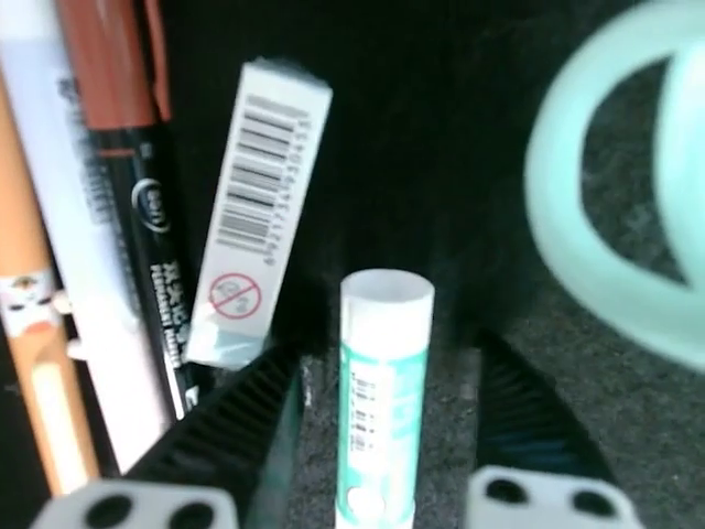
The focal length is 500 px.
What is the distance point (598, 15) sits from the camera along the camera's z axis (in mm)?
107

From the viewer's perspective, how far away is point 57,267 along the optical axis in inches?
4.79

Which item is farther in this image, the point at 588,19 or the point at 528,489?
the point at 588,19

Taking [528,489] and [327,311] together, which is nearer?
[528,489]

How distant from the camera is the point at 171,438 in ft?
0.298

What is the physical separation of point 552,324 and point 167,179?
0.337ft

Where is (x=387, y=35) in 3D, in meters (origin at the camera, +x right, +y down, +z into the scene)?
(0.005, -0.049, 0.107)

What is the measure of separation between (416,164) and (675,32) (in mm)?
62

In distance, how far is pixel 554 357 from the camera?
0.444ft

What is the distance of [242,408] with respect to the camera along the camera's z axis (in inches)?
3.90

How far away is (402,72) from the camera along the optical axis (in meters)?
0.110

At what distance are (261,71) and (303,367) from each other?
71mm

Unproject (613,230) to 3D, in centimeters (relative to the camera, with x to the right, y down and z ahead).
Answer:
(6.2, -0.8, 12.3)

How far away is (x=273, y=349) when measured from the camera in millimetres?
124

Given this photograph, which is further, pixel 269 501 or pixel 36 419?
pixel 36 419

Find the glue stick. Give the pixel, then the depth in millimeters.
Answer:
[383,440], 113 millimeters

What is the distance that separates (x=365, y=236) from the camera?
0.122 metres

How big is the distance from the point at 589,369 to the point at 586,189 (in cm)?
5.1
